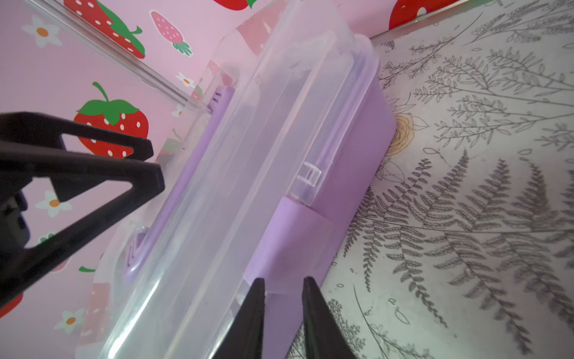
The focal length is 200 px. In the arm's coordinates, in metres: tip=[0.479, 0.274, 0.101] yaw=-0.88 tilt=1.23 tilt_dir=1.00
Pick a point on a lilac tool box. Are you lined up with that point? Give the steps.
Lilac tool box: at (296, 187)
Going straight down, the gripper lands at: (356, 305)
Error right in the image: about 0.014 m (as if seen from straight overhead; perspective puts the point's pixel left of the landing spot)
Error up in the image: about 0.047 m
Image right, in the arm's axes = (cos(yaw), sin(yaw)) = (cos(-0.88), sin(-0.88)) = (0.637, -0.771)
Image up, in the arm's axes = (-sin(yaw), cos(yaw)) = (0.771, 0.637)
Move = error right * image right + error up * image up = 0.014 * (0.637, -0.771) + 0.047 * (0.771, 0.637) = (0.045, 0.019) m
Goal = tip + move = (0.479, 0.274) + (0.045, 0.019) = (0.524, 0.293) m
Distance to move = sqrt(0.045^2 + 0.019^2) = 0.049 m
Lined up (within 0.02 m)? 0.049 >= 0.02, so no
